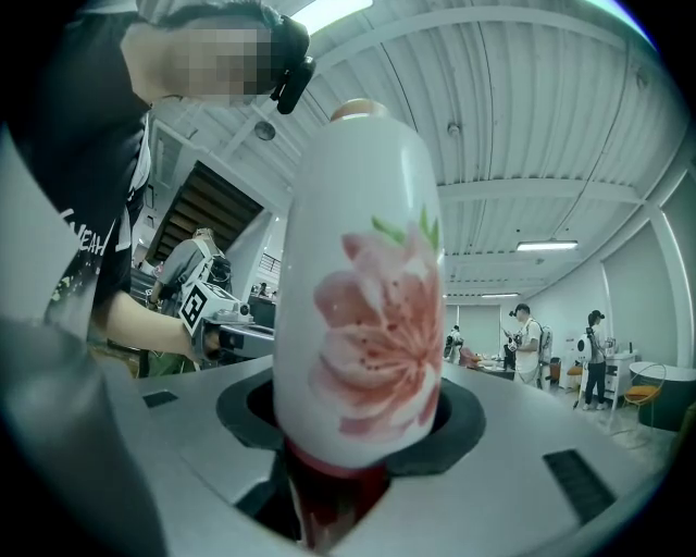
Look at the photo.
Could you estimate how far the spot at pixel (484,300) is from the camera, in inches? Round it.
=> 190 in
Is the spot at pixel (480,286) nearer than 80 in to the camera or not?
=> Nope
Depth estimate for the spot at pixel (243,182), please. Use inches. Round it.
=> 75 in
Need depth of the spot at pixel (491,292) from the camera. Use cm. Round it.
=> 428 cm
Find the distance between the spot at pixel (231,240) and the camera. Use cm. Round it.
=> 290 cm
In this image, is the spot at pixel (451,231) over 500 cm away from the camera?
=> Nope
